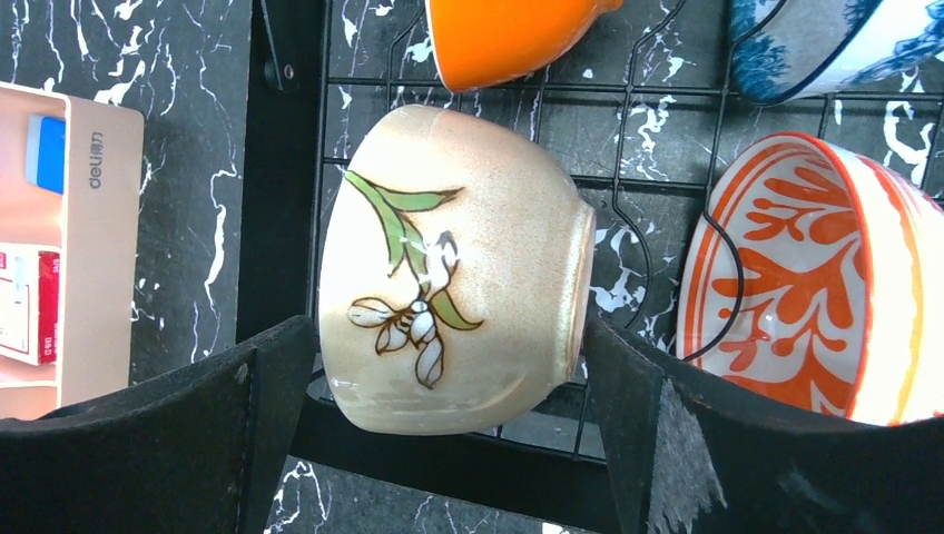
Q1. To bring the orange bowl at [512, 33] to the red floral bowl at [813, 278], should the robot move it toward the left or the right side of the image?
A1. Right.

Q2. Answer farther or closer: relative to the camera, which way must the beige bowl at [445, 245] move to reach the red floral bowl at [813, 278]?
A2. Farther.

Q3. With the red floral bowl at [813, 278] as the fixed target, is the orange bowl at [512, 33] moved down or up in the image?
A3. Down.

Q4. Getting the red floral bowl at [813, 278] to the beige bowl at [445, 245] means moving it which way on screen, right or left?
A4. Left.

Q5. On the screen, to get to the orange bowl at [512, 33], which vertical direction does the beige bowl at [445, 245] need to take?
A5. Up.

